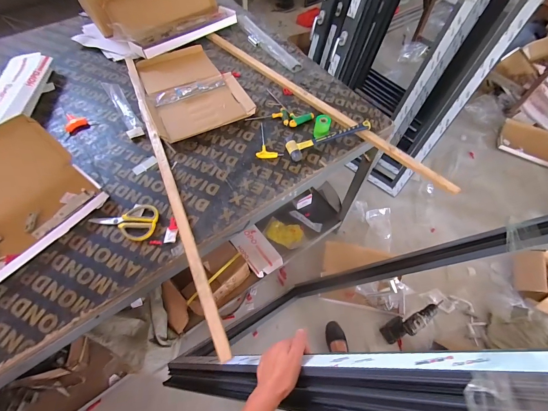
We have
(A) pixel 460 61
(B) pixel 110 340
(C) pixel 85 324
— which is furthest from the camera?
(A) pixel 460 61

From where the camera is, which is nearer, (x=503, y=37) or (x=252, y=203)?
(x=252, y=203)

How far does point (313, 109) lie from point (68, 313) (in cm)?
83.5

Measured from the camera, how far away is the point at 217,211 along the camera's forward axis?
27.39 inches

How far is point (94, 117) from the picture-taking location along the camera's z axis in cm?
86.5

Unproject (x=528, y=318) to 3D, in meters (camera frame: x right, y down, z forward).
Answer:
(1.236, 0.546, 1.320)

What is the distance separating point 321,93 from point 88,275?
2.831 ft

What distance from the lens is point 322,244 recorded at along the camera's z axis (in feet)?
4.85

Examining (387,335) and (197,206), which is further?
(387,335)

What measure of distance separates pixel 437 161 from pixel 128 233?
2.03 m

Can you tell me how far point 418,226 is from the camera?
1.62 metres

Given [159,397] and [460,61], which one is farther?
[460,61]

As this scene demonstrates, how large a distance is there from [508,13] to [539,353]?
1433 millimetres

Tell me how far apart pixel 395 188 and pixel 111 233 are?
1.58 meters

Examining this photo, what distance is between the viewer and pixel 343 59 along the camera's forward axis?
1.58 m

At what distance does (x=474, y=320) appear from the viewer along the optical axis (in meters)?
1.37

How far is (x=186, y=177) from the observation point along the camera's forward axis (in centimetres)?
74.4

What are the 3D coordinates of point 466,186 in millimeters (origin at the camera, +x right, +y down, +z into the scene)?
(1326, -134, 1878)

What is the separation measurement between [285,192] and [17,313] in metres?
0.65

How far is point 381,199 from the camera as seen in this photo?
165.5 cm

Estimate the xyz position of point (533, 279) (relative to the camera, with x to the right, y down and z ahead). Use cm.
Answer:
(132.4, 37.5, 138.8)

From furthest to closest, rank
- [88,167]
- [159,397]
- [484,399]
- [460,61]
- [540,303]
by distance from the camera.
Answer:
[460,61], [540,303], [159,397], [88,167], [484,399]

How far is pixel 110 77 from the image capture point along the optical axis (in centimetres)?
96.8
